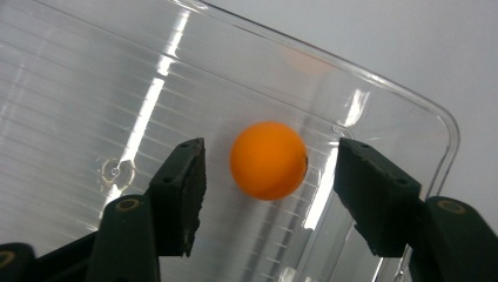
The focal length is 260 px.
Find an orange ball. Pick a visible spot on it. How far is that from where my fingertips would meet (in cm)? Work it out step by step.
Where the fingertips would meet: pixel (270, 158), depth ≈ 11.4 cm
Orange ball: pixel (268, 160), depth ≈ 11.9 cm
Forward = object depth - fingertip depth = 11.9 - 11.4 = 0.5 cm
Right of the fingertips ≈ -0.1 cm
Down from the fingertips ≈ 0.1 cm
Straight-line distance = sqrt(forward^2 + right^2 + down^2) = sqrt(0.5^2 + (-0.1)^2 + 0.1^2) = 0.5 cm
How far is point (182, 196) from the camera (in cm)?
7.2
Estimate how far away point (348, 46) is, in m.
0.163
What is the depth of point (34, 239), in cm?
15.9
